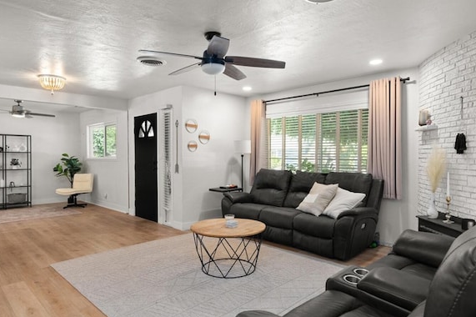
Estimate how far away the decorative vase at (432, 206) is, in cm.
332.0
